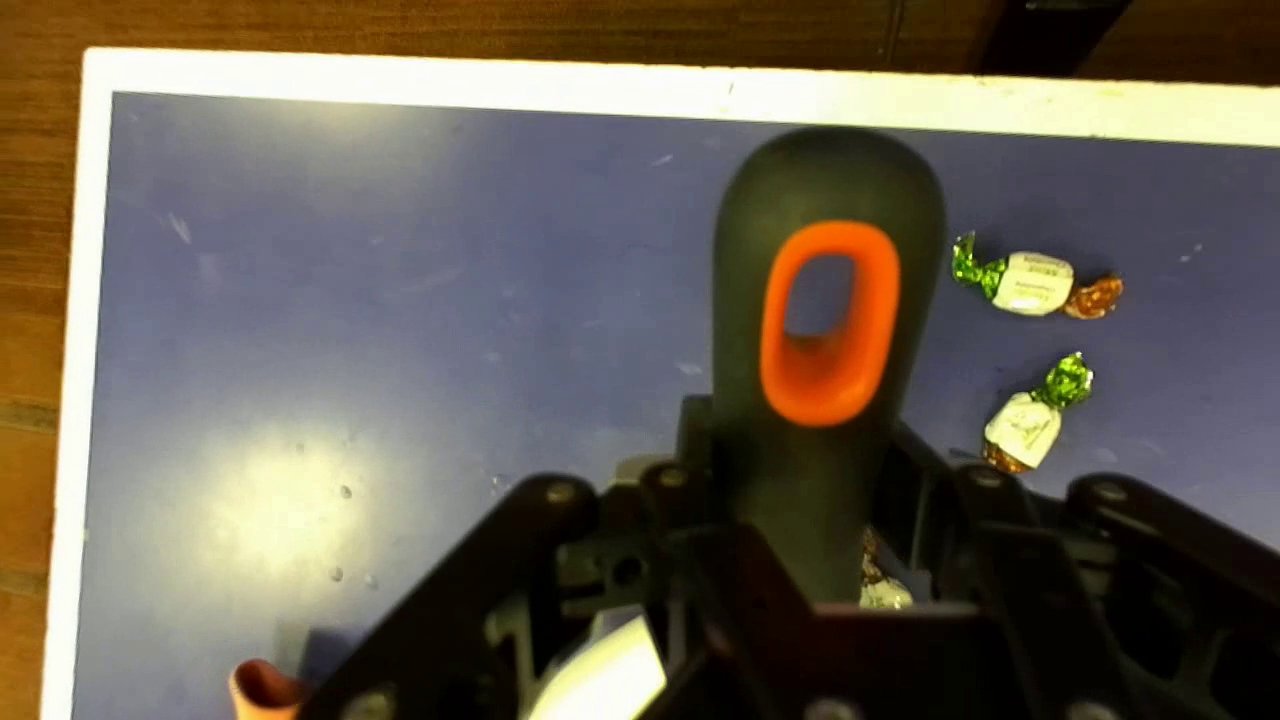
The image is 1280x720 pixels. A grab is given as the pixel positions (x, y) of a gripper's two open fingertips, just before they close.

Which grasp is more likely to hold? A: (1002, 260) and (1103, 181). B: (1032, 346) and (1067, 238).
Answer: B

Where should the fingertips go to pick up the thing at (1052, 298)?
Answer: [[970, 365], [1074, 198]]

